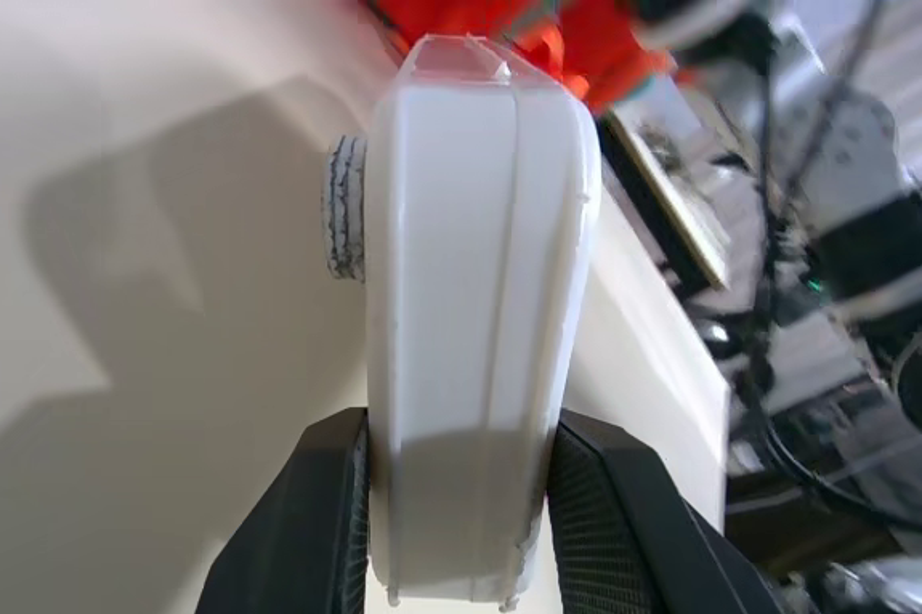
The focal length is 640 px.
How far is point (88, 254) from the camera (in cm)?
13.0
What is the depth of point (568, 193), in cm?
7.7
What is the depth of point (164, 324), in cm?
13.7
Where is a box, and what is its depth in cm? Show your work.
Position in the image: (472, 318)
Edges: (367, 318), (576, 327)
Apparent span = sqrt((576 - 367)^2 + (327 - 318)^2) = 209 px
Real span: about 2.7 cm
Depth = focal length * real span / apparent span = 640 * 2.7 / 209 = 8.3 cm
